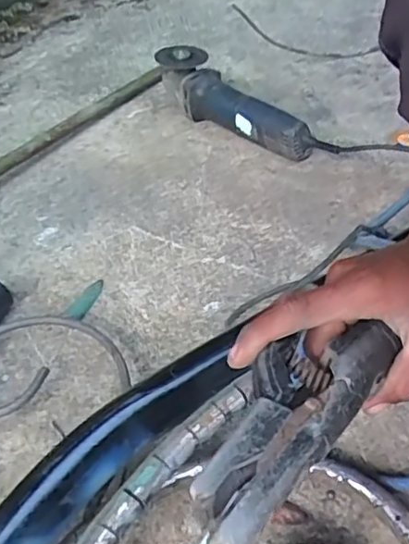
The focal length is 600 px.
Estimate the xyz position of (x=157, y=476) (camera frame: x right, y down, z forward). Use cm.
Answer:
(-3.1, 13.5, 40.0)

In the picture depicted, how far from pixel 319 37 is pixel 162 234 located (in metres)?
0.685

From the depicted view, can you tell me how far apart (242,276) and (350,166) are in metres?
0.276

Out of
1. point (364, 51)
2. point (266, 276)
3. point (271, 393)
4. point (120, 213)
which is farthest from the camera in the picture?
point (364, 51)

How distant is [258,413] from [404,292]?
112mm

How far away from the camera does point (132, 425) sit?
0.432 m

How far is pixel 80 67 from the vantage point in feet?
3.800

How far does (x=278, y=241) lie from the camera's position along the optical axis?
0.725m

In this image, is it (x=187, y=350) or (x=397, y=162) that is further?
(x=397, y=162)

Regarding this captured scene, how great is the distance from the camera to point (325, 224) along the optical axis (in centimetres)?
74.3

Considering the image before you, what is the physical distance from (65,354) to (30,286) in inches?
4.65

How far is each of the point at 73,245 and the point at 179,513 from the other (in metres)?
0.373

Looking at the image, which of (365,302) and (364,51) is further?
(364,51)

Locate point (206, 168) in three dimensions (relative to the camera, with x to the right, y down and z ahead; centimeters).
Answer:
(0.4, -14.7, 86.2)

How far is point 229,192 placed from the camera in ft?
2.652

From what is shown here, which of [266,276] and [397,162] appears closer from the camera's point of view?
[266,276]

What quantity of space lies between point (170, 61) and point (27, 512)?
29.32 inches

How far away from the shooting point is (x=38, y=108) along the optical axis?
3.405 ft

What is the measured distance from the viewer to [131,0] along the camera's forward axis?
1428 mm

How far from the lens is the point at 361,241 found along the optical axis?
54.8 centimetres

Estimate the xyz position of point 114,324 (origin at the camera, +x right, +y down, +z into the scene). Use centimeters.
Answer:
(-9.4, 5.5, 64.1)

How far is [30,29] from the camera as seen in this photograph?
128.6 centimetres

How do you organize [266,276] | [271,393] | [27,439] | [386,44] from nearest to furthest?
[386,44] → [271,393] → [27,439] → [266,276]
